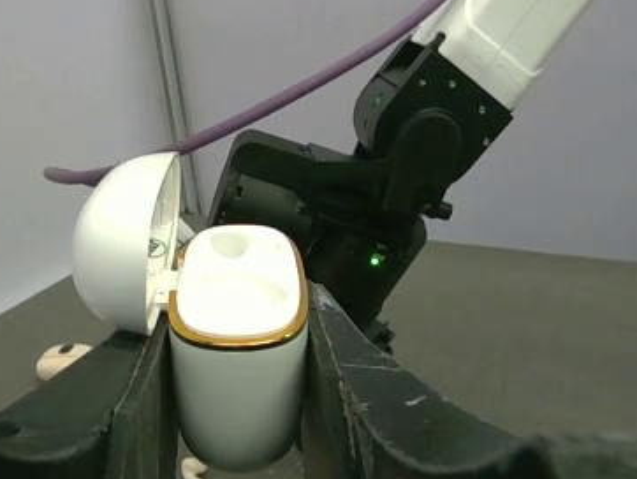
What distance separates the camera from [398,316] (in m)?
0.696

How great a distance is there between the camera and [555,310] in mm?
684

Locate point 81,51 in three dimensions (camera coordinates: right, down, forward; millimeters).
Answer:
(-316, -250, 879)

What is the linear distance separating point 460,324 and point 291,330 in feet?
1.911

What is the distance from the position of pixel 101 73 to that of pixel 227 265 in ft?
2.860

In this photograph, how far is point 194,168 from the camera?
42.42 inches

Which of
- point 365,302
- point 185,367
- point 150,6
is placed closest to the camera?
point 185,367

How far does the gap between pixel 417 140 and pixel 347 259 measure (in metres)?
0.081

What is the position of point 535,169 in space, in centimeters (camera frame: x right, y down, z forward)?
(24.9, -8.1, 82.5)

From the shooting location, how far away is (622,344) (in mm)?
622

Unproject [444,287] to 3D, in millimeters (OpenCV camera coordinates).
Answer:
(130, 50, 745)

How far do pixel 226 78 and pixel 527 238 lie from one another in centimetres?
46.3

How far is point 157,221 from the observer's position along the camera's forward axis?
0.128m

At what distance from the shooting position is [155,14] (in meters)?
0.976

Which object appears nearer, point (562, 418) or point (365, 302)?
point (365, 302)

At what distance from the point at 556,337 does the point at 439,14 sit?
14.46 inches

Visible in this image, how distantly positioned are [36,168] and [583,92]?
2.123 feet

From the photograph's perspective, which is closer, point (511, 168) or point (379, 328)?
point (379, 328)

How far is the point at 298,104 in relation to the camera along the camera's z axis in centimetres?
93.9

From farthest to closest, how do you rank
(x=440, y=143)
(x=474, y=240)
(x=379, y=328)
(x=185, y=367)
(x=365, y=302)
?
(x=474, y=240), (x=379, y=328), (x=365, y=302), (x=440, y=143), (x=185, y=367)

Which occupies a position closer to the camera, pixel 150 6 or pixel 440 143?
pixel 440 143

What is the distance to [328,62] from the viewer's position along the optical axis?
2.937 ft

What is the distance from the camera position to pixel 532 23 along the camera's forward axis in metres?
0.356
